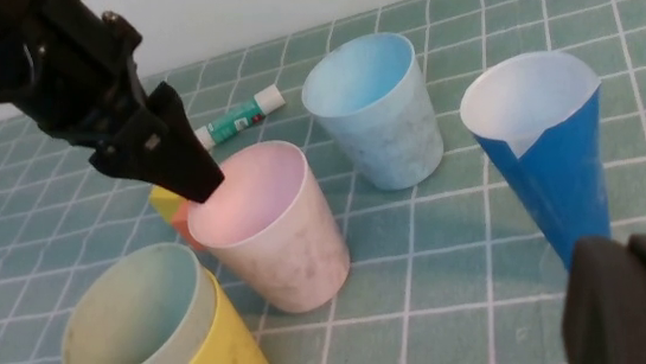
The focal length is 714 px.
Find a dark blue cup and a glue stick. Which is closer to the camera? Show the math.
Dark blue cup: pixel (546, 150), depth: about 30.0 cm
Glue stick: pixel (237, 119), depth: about 63.4 cm
Compare the depths: 30.0 < 63.4
Closer to the camera: dark blue cup
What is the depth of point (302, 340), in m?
0.436
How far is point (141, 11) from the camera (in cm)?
73.5
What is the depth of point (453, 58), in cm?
58.1
